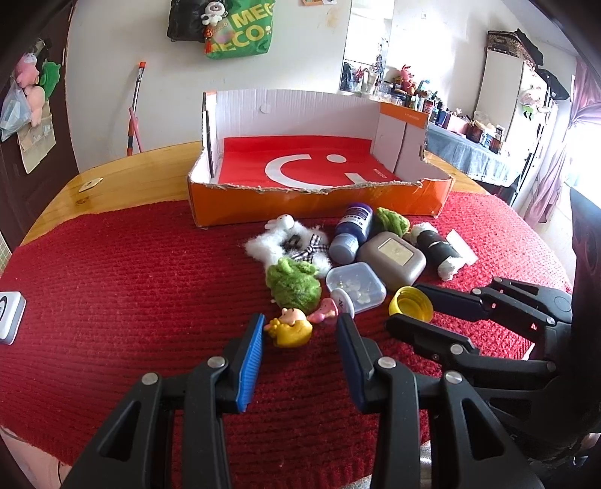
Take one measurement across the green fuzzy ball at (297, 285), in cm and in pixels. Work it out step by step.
Actual span ≈ 3.4 cm
Endpoints: (266, 277), (321, 292)
Apparent span = √((321 − 266)² + (292 − 277)²) = 57 px
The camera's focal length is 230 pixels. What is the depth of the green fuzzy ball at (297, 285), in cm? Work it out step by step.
Depth = focal length × actual span ÷ apparent span = 230 × 3.4 ÷ 57 = 13.7 cm
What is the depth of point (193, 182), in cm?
16.0
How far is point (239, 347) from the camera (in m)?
0.09
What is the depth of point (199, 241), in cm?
18.0
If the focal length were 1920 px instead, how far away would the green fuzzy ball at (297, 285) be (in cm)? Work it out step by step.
Depth = focal length × actual span ÷ apparent span = 1920 × 3.4 ÷ 57 = 114.5 cm
